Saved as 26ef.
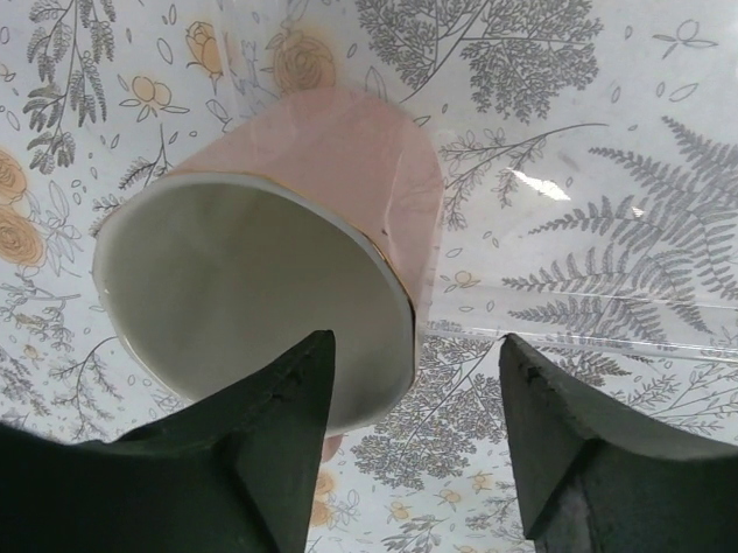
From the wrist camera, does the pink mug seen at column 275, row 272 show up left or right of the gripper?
left
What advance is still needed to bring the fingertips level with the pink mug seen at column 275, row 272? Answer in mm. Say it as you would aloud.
twenty-six millimetres
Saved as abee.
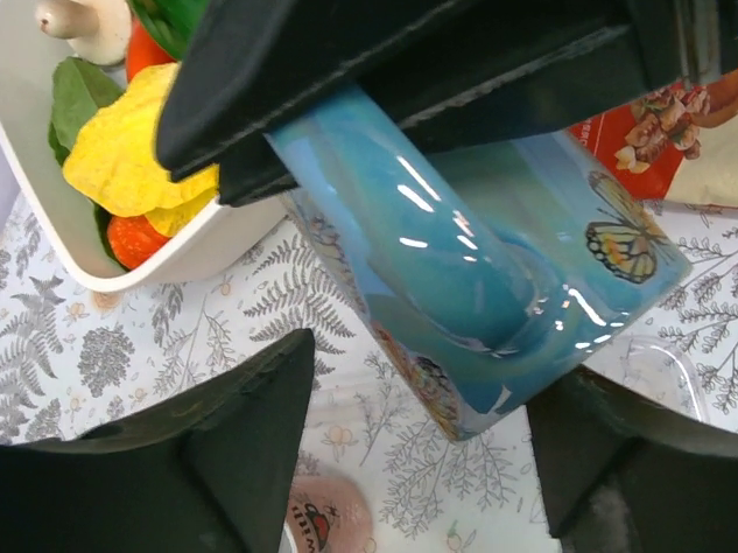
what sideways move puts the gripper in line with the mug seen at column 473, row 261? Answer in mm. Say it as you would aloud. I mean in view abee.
right ten millimetres
